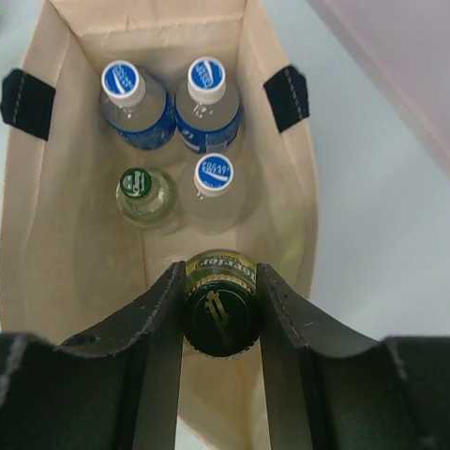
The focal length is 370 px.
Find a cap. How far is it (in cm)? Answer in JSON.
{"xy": [205, 72], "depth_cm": 28.6}
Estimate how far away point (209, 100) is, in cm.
29.7
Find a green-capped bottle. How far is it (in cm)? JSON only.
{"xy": [222, 308], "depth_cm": 12.6}
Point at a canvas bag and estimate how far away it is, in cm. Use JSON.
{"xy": [74, 262], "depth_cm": 31.1}
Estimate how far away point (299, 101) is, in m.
0.233
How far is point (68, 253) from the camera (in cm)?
29.8
